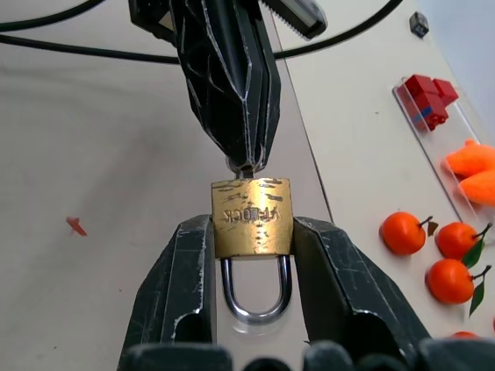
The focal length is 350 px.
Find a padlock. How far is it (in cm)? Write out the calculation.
Location: (251, 208)
Endpoints: (252, 179), (252, 324)
Size in the image = 324 − 179 = 145 px
Physical size ≈ 4.4 cm
Depth = focal length × physical size / size in the image = 350 × 4.4 / 145 = 10.6 cm
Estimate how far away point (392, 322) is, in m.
0.063
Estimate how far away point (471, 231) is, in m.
0.368
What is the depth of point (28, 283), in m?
0.191
